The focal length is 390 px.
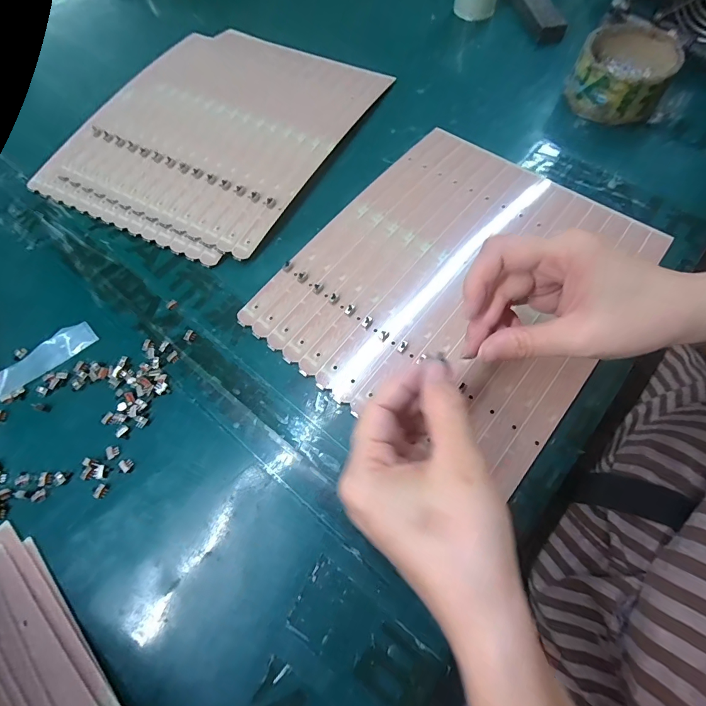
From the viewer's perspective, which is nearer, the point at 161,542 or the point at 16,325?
the point at 161,542

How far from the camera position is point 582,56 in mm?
378

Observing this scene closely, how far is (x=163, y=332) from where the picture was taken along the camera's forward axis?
0.320 metres

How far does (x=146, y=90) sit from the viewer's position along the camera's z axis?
1.399ft

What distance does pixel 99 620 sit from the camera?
238 mm

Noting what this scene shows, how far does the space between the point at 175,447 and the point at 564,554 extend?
1.075ft

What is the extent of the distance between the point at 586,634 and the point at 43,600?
37.1 cm

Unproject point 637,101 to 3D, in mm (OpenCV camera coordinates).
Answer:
(271, -239, 370)

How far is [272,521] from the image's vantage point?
0.842 feet

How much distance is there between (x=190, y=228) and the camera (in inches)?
13.96

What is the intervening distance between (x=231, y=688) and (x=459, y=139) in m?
0.481

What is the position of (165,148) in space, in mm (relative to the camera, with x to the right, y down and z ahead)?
(-190, -206, 393)

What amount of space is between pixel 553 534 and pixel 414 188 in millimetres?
337

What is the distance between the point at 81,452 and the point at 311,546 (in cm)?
18.0

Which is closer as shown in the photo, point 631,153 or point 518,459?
point 518,459

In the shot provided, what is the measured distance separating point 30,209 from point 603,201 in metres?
0.551

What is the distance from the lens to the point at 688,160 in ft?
1.214

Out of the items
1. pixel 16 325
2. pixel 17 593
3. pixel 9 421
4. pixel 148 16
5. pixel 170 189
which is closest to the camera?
pixel 17 593

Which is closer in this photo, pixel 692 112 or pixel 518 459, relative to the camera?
pixel 518 459

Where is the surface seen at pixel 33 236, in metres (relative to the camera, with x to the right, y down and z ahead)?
(-0.308, -0.112, 0.374)

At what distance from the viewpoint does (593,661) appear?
0.284m

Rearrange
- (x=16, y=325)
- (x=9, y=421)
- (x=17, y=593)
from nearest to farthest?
(x=17, y=593), (x=9, y=421), (x=16, y=325)

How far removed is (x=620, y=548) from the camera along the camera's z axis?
0.976 feet
